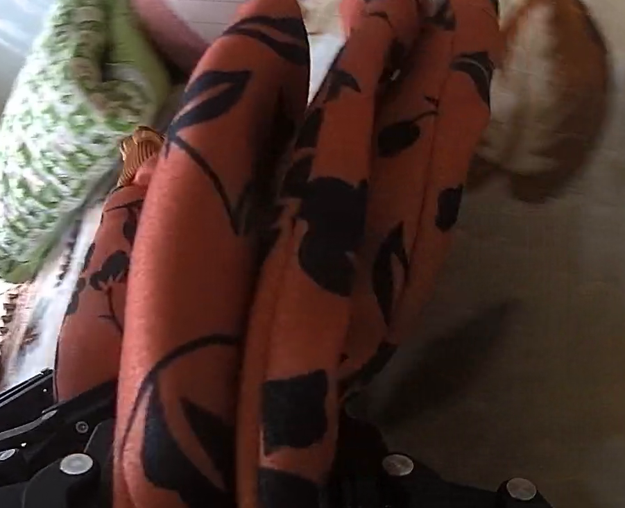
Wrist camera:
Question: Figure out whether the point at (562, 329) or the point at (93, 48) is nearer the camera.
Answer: The point at (562, 329).

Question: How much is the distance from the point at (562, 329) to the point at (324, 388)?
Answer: ~0.125 metres.

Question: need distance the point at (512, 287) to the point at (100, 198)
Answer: ~0.571 metres.

